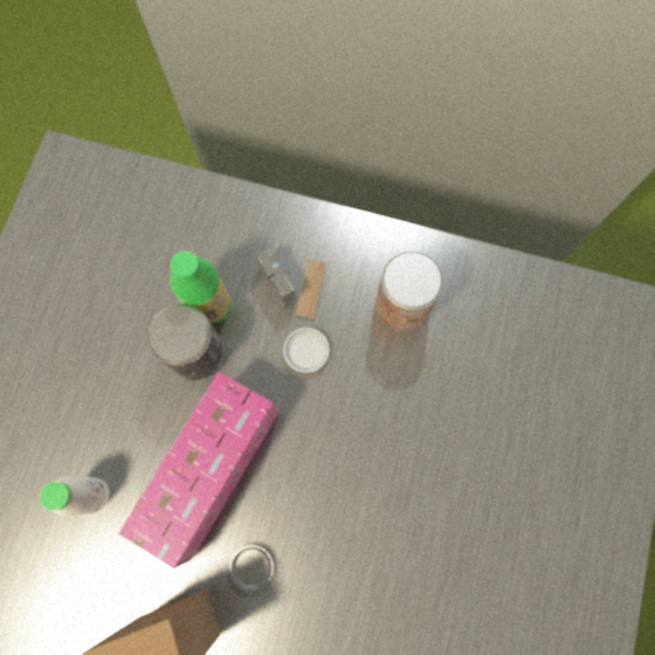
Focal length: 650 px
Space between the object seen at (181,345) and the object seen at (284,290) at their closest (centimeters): 9.3 cm
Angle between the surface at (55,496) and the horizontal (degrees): 0°
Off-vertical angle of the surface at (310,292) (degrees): 90°
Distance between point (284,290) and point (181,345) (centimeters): 15.4 cm
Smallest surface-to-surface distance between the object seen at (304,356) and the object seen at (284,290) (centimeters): 3.7 cm
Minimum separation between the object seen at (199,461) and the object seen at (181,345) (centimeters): 2.4 cm
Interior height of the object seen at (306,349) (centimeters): 1.0 cm
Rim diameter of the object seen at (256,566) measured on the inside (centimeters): 5.0 cm
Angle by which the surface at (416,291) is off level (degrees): 0°
